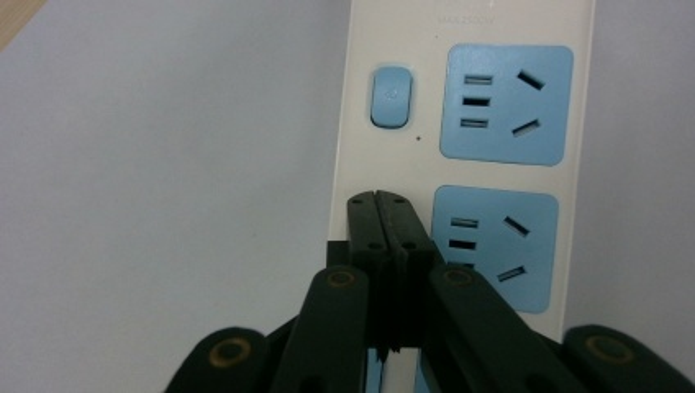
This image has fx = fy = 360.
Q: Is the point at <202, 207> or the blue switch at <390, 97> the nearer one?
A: the blue switch at <390, 97>
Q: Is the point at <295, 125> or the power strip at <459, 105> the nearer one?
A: the power strip at <459, 105>
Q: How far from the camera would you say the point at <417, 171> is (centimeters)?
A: 11 cm
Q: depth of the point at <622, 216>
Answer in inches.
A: 5 in
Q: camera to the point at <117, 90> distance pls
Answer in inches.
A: 6 in
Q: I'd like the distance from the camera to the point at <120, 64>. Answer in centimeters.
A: 16 cm
